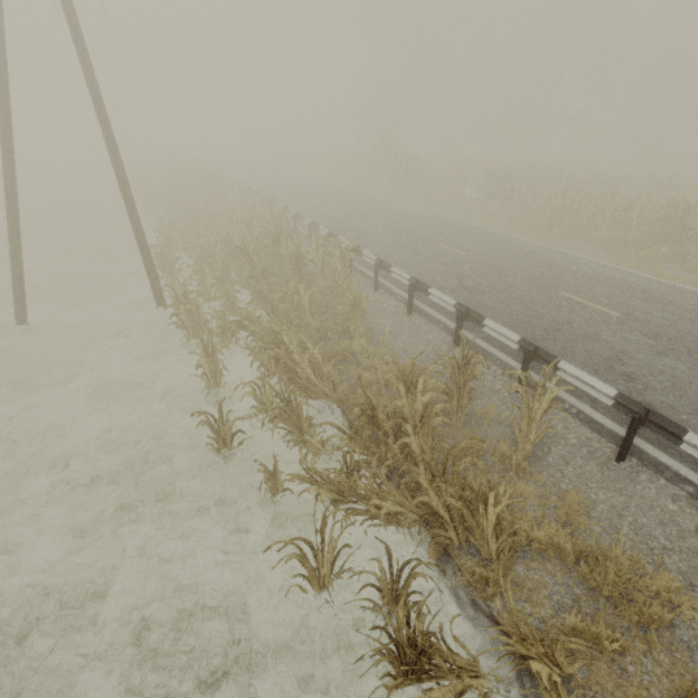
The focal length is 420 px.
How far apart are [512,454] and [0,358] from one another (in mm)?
12955

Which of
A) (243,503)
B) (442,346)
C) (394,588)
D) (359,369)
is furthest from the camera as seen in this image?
(442,346)

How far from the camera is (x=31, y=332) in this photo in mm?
12613

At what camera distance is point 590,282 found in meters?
12.1

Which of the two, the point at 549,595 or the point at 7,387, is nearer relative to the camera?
the point at 549,595

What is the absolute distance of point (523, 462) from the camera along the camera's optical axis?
630cm

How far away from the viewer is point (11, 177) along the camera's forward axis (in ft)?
34.4

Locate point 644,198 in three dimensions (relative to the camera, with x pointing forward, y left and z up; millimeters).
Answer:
(18740, -13183, 6690)

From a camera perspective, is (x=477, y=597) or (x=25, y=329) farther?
(x=25, y=329)

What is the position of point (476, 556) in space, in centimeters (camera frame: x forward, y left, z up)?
(504, -158, -258)

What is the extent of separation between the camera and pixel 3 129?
10030mm

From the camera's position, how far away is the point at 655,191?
1908cm

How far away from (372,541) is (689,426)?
17.6ft

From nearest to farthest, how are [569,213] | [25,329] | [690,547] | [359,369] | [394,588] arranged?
1. [394,588]
2. [690,547]
3. [359,369]
4. [25,329]
5. [569,213]

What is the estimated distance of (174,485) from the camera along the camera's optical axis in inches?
283

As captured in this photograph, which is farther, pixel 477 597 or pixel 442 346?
pixel 442 346

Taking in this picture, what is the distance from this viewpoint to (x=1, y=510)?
22.4ft

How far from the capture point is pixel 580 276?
41.3ft
